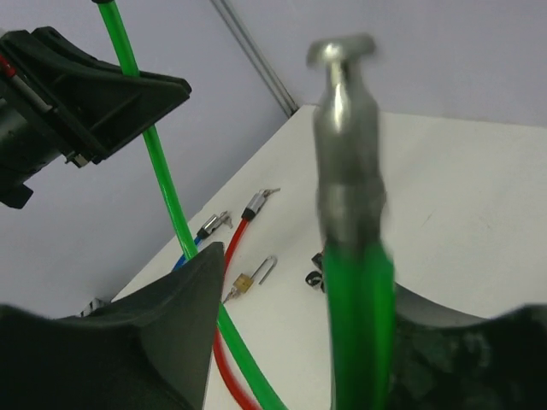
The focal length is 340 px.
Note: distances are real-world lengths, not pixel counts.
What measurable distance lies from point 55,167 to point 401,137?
71.1 centimetres

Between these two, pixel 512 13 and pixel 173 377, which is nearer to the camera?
pixel 173 377

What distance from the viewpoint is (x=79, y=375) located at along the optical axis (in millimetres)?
45

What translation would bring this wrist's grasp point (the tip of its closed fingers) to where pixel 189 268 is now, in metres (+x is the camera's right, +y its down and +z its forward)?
(-0.028, 0.001, -0.040)

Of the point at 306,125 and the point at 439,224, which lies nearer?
the point at 439,224

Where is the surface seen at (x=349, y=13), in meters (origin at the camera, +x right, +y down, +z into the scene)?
(0.119, -0.321, 0.543)

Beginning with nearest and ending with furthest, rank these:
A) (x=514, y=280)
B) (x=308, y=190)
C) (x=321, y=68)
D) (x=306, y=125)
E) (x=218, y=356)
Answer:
(x=514, y=280)
(x=218, y=356)
(x=308, y=190)
(x=321, y=68)
(x=306, y=125)

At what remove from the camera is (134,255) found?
865 mm

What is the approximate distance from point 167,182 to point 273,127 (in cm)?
70.5

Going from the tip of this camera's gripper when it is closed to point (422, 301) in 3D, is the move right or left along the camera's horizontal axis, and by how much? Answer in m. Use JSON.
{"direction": "right", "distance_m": 0.038}

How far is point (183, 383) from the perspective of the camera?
3.17 inches

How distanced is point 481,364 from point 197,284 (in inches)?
2.90

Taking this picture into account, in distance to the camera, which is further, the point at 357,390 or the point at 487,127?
the point at 487,127

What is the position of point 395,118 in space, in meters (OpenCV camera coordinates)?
(0.231, -0.176, 0.648)

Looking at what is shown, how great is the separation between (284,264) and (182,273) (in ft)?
1.51

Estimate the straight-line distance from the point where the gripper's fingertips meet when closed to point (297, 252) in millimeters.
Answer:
414

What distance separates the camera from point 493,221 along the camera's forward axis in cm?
40.8

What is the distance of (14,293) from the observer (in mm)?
749

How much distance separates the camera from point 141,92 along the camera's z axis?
10.01 inches

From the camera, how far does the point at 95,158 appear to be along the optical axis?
26.2 cm

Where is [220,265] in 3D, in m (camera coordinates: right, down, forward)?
(-0.021, 0.022, 0.129)

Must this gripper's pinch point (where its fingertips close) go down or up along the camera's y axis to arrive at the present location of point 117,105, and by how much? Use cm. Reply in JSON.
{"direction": "up", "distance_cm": 9.8}

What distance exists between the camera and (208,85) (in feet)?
2.71

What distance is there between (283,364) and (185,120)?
619 mm

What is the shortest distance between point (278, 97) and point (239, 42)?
17.5 centimetres

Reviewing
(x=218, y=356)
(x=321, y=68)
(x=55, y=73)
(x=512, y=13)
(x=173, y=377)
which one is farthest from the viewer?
(x=321, y=68)

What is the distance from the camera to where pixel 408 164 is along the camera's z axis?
54.8cm
